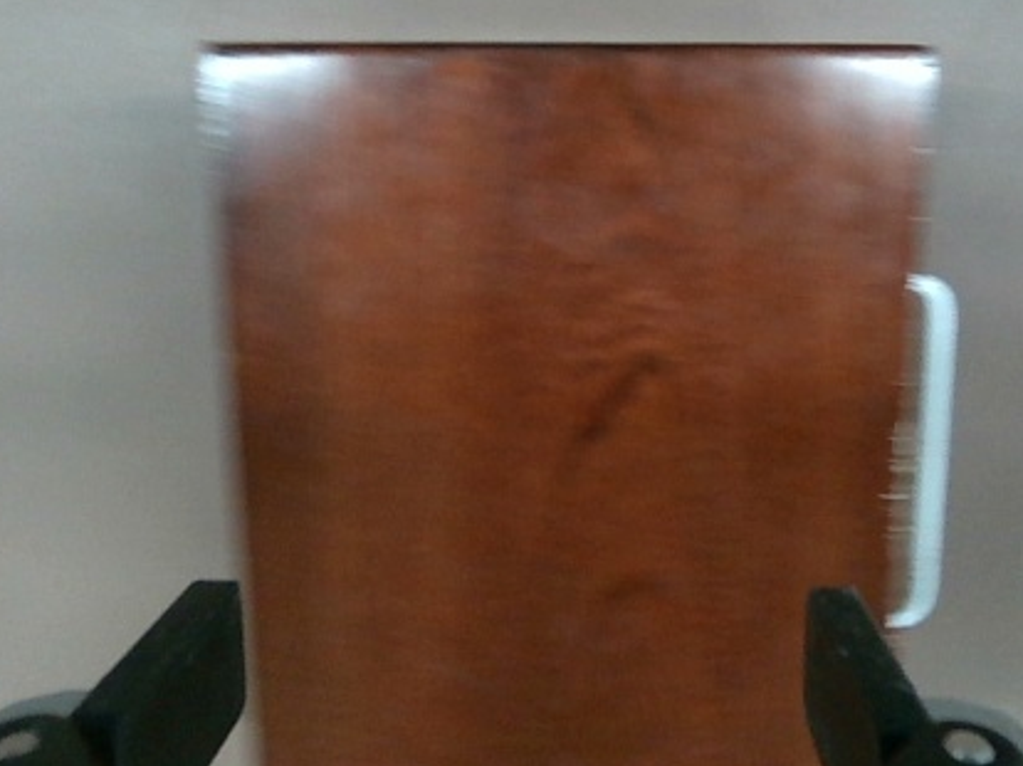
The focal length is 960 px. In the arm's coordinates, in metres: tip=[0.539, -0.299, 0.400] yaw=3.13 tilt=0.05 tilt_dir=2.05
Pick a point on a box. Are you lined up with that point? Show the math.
Box: at (579, 436)
Spot straight below the gripper: (543, 372)
Offset right in the image: about 0.013 m
Offset up in the image: about -0.025 m
Image right, in the arm's axes = (cos(yaw), sin(yaw)) = (cos(3.13), sin(3.13)) = (-1.000, 0.012)
Image up, in the arm's axes = (-sin(yaw), cos(yaw)) = (-0.012, -1.000)
Move = offset right * image right + offset up * image up = 0.013 * (-1.000, 0.012) + (-0.025) * (-0.012, -1.000) = (-0.013, 0.025) m
New position = tip + move = (0.539, -0.299) + (-0.013, 0.025) = (0.526, -0.274) m
Length of the move = sqrt((-0.013)^2 + 0.025^2) = 0.028 m
Lined up (within 0.02 m)? 0.028 >= 0.02, so no
